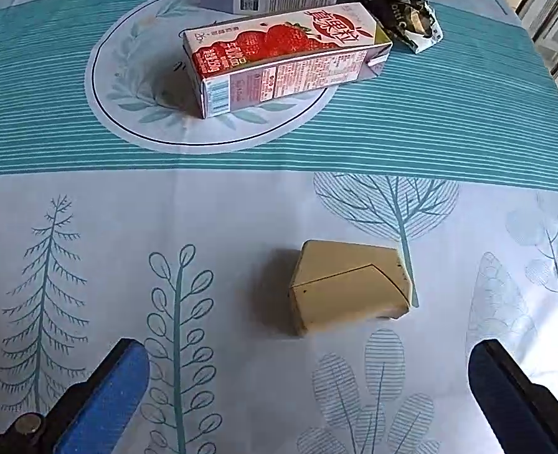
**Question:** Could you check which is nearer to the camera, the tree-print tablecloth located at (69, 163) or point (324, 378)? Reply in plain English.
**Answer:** In the depth comparison of the tree-print tablecloth located at (69, 163) and point (324, 378), the closer one is point (324, 378).

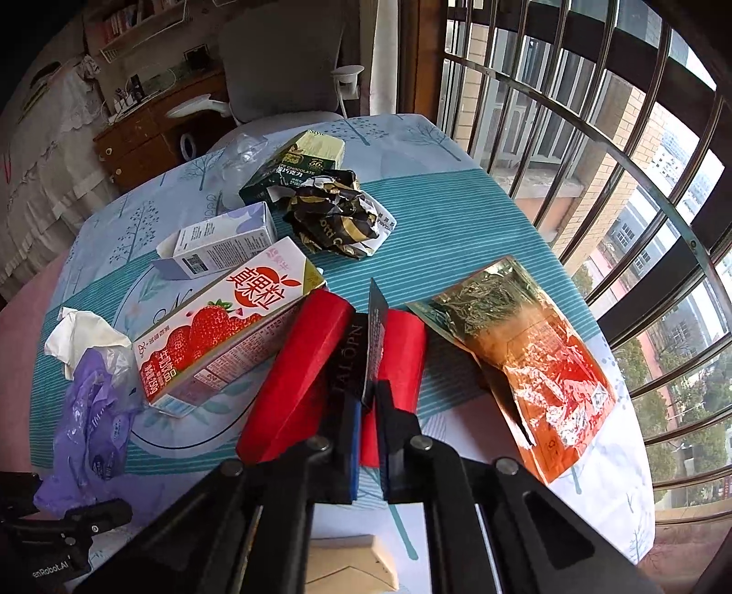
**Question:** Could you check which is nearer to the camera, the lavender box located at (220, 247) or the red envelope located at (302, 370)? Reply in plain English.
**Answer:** In the depth comparison of the lavender box located at (220, 247) and the red envelope located at (302, 370), the closer one is the red envelope.

